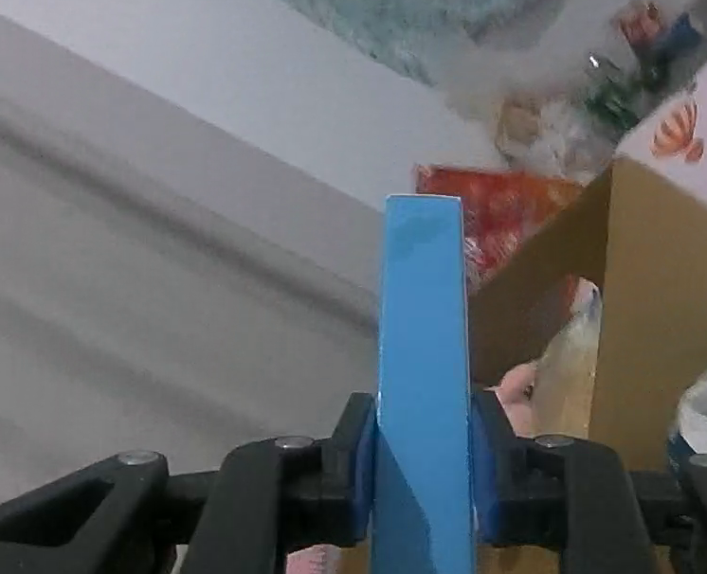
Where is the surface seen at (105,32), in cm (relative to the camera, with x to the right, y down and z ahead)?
(-76.4, -75.6, 194.8)

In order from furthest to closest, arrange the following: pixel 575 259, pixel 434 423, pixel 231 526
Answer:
pixel 575 259
pixel 434 423
pixel 231 526

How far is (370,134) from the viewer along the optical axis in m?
2.03

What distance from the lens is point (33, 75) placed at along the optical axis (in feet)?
6.12

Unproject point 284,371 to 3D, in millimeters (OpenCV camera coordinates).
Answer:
(-182, 222, 1841)

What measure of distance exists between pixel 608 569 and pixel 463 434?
6.6 cm

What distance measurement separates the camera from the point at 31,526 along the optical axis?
0.08 meters

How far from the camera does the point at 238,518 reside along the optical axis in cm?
7.9

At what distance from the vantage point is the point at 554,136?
1.80 m

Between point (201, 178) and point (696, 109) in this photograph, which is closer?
point (696, 109)

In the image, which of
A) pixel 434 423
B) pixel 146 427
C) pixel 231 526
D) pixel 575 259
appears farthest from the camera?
pixel 146 427

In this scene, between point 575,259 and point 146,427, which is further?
point 146,427

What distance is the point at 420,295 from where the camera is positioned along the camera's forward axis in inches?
5.80

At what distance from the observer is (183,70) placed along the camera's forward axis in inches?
77.76

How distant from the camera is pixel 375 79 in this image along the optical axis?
1944 millimetres

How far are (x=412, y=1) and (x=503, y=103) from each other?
0.40 m

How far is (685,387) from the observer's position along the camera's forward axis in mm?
315

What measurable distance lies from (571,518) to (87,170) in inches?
78.03

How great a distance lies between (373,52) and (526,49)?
41.9 centimetres

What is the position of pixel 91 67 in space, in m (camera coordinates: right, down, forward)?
(-0.787, -0.637, 1.922)

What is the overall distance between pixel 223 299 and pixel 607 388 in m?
1.63

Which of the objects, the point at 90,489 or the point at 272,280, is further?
the point at 272,280
